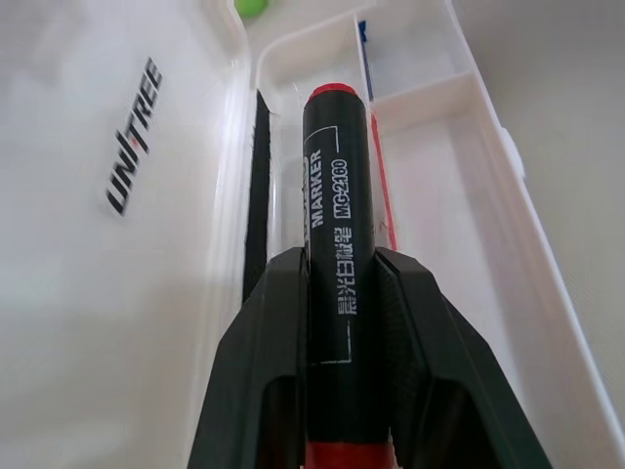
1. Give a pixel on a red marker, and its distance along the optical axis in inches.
(336,254), 3 inches
